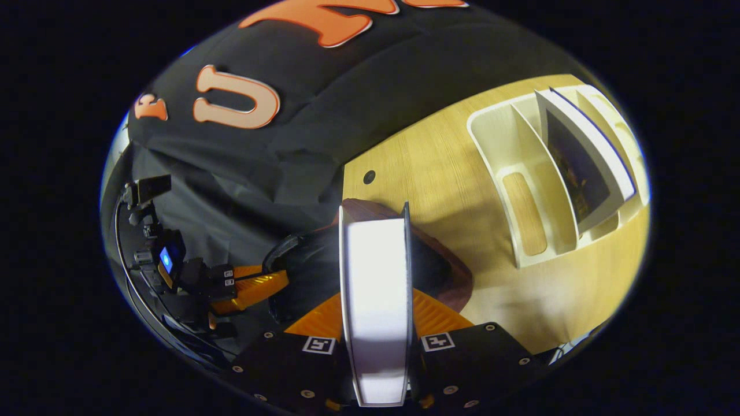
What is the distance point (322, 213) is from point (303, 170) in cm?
23.3

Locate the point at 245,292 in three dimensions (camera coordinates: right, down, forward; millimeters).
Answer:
(-166, 119, 180)

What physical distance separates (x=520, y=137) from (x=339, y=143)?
559 mm

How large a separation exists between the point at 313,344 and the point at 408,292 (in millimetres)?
63

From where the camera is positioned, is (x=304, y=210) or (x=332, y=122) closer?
(x=332, y=122)

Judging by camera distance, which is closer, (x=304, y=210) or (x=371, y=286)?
(x=371, y=286)

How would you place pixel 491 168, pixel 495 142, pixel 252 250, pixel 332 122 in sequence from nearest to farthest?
pixel 495 142, pixel 491 168, pixel 332 122, pixel 252 250

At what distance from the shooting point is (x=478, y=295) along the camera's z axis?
0.298 meters

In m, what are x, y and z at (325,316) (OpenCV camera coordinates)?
(-0.029, 0.074, 0.097)

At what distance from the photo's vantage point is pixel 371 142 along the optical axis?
62.3 centimetres

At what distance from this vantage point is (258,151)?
0.601 metres

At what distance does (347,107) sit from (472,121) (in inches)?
13.74

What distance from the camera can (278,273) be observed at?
233 millimetres

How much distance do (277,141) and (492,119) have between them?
0.653 metres

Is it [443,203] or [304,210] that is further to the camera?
[304,210]

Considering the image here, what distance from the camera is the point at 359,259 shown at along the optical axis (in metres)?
0.108

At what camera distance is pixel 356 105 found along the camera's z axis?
1.385 ft

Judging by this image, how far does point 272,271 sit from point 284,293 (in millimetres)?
53

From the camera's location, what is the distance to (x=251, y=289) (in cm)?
19.0

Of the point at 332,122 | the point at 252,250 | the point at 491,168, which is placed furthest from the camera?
the point at 252,250

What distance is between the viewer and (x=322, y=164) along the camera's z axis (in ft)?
2.449

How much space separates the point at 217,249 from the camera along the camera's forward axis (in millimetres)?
672

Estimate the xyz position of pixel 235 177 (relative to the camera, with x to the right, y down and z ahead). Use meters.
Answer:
(-0.591, -0.173, 0.633)
